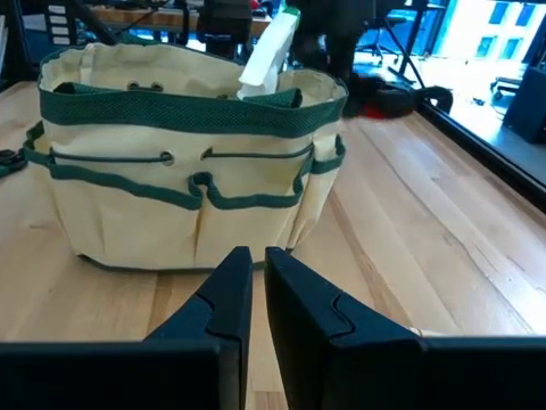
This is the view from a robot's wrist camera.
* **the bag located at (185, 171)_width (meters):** 0.196
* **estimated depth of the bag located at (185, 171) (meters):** 0.212
